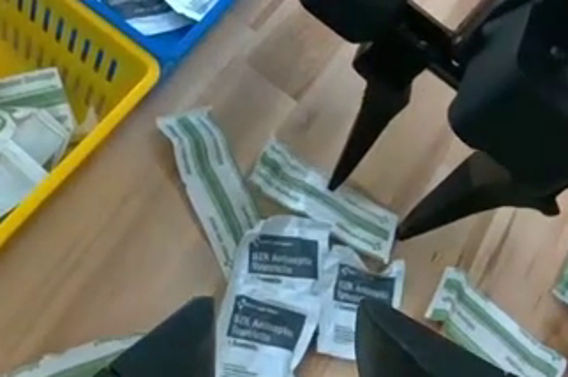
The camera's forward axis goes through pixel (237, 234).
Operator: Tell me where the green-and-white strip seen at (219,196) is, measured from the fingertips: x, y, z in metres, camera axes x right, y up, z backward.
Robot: (-0.019, 0.037, -0.174)
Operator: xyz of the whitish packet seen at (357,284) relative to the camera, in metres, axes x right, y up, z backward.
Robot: (0.061, -0.026, -0.291)
